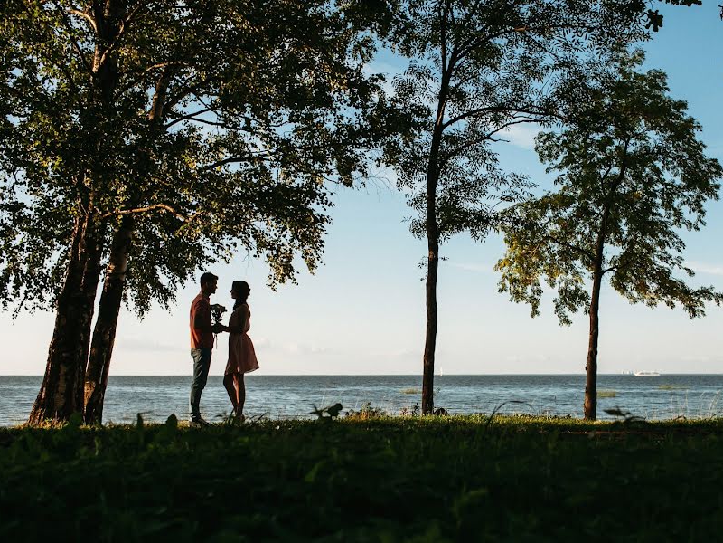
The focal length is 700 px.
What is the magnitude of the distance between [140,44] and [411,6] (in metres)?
6.48

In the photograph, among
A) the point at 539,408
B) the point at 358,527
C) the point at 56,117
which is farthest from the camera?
the point at 539,408

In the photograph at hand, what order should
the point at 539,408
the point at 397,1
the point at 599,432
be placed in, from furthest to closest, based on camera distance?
1. the point at 539,408
2. the point at 397,1
3. the point at 599,432

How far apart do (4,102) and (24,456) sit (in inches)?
438

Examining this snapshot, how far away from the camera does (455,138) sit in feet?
58.1

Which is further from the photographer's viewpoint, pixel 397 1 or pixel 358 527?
pixel 397 1

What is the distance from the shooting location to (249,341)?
39.7 feet

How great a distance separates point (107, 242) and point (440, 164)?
849 centimetres

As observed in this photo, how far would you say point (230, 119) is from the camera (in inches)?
617

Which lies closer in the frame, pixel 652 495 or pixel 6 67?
pixel 652 495

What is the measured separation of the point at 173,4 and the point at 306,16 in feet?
9.64

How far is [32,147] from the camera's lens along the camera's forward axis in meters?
13.1

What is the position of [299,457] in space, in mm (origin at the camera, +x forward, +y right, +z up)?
(3910, -347, -1042)

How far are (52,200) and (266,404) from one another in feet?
143

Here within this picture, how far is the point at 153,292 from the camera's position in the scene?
68.7ft

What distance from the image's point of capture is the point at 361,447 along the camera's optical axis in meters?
4.31

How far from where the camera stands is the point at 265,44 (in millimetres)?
14006

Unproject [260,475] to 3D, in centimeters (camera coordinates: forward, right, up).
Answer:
(373, -54, -109)

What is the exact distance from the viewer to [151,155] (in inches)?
518

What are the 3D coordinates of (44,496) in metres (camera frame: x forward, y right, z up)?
(3.46, -1.56, -1.11)

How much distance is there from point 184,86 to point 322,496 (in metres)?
14.5

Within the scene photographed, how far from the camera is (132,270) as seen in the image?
775 inches

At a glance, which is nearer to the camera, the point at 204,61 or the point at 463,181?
the point at 204,61
